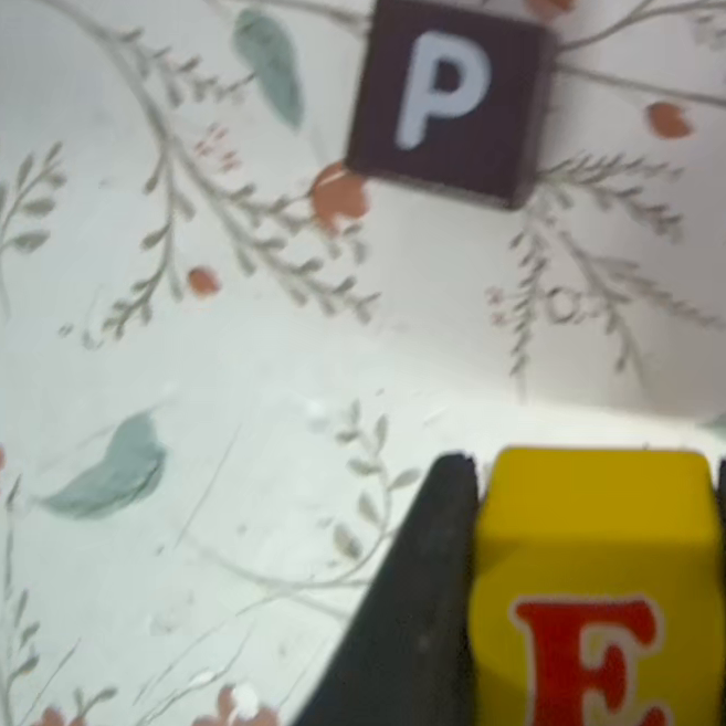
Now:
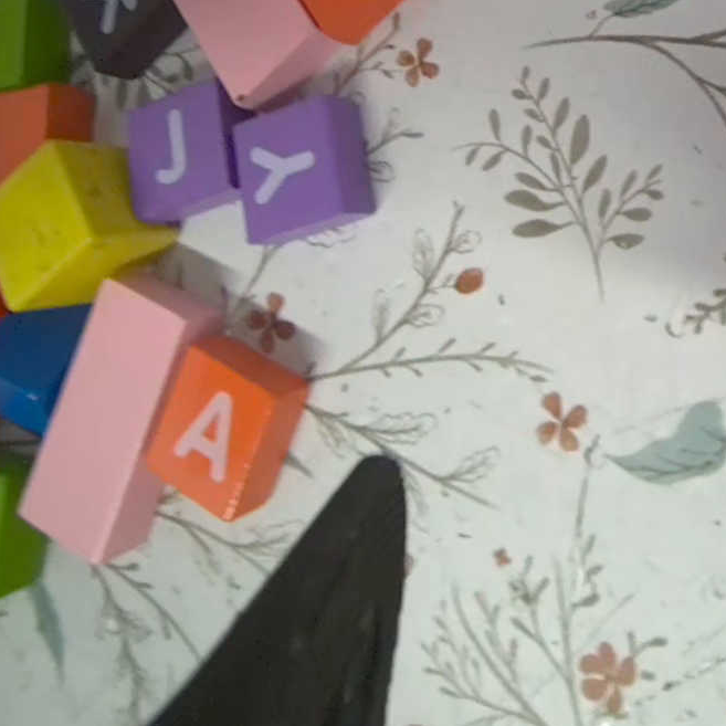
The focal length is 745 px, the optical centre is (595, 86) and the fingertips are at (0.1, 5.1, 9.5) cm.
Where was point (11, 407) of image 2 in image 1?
out of view
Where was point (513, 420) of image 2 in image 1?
out of view
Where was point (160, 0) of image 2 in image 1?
out of view
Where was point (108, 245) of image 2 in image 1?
out of view
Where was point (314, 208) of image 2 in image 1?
out of view
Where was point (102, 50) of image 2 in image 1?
out of view
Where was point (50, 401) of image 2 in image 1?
out of view
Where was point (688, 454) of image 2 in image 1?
[121, 480]
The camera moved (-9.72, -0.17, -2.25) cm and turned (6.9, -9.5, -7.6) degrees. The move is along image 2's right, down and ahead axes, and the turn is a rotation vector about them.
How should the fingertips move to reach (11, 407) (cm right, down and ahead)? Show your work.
In image 1: out of view, so can't triangulate
Depth by eye: about 20.4 cm
Right of the camera: about -16.1 cm
Down from the camera: about 8.2 cm
Offset = (right, down, depth) - fingertips = (-16.1, 8.2, 20.4) - (0.1, 5.1, 9.5) = (-16.2, 3.1, 10.9) cm
Would the fingertips close on that exact spot? no
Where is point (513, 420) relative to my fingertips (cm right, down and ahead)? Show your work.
In image 1: out of view, so can't triangulate
Depth by eye: about 18.1 cm
Right of the camera: about -2.0 cm
Down from the camera: about 7.6 cm
Offset = (right, down, depth) - fingertips = (-2.0, 7.6, 18.1) - (0.1, 5.1, 9.5) = (-2.1, 2.5, 8.6) cm
Would the fingertips close on that exact spot? no
